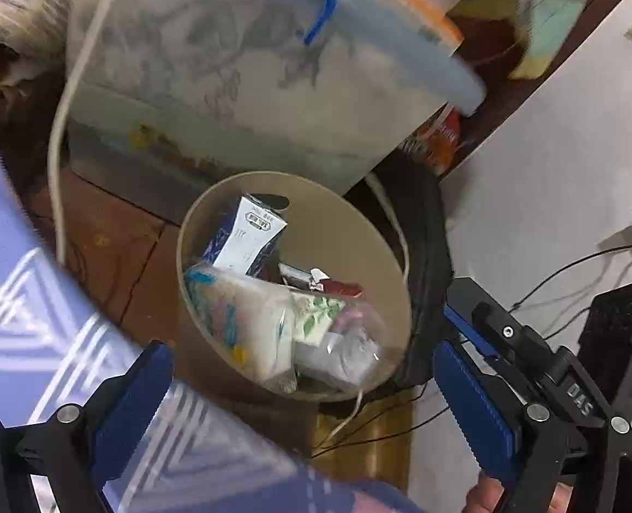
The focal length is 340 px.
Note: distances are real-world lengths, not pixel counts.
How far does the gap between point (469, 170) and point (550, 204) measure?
0.378 meters

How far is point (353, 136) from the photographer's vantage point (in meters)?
0.314

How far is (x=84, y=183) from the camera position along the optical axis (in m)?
0.410

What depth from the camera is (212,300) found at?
21.6 cm

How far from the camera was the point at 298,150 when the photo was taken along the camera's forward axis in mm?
325

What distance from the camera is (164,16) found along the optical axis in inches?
8.26

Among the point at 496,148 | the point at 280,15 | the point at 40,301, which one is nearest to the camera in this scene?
the point at 40,301

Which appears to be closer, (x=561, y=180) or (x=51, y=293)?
(x=51, y=293)

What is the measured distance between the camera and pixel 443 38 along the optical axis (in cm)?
22.8

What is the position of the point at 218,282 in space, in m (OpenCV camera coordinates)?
(-0.067, 0.018, 0.223)

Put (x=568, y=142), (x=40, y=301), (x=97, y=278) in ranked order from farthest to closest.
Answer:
1. (x=568, y=142)
2. (x=97, y=278)
3. (x=40, y=301)

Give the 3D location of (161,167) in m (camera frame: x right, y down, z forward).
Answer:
(-0.182, -0.106, 0.358)

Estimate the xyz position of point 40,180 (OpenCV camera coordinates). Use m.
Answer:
(-0.393, -0.109, 0.351)

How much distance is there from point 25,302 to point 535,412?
217 mm

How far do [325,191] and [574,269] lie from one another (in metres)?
0.628

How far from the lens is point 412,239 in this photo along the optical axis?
68.7cm

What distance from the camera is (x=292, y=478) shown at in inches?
5.72

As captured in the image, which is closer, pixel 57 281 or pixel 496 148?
pixel 57 281

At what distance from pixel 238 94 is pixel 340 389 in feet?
0.866

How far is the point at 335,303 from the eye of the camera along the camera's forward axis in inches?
9.47

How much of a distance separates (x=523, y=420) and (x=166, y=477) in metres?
0.146

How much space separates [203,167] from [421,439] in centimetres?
87.1

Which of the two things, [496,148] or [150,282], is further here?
[496,148]
